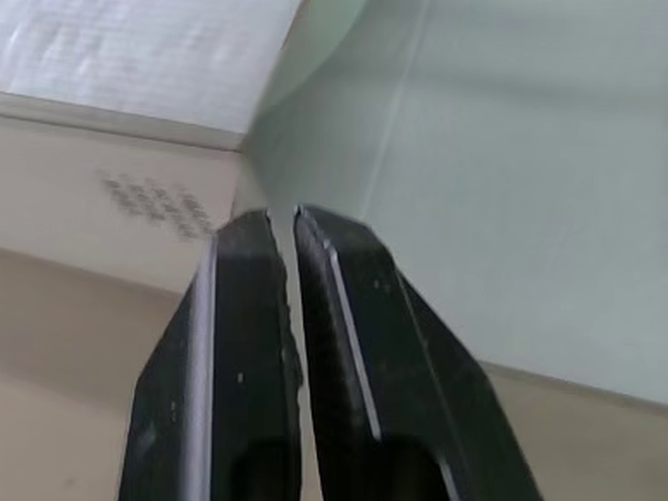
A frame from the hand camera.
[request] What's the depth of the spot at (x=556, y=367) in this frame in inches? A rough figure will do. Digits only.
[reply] 6
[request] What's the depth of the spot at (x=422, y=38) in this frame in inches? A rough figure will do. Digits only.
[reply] 9
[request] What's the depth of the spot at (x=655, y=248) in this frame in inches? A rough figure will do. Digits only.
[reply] 7
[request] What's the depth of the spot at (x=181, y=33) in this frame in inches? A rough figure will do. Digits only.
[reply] 5
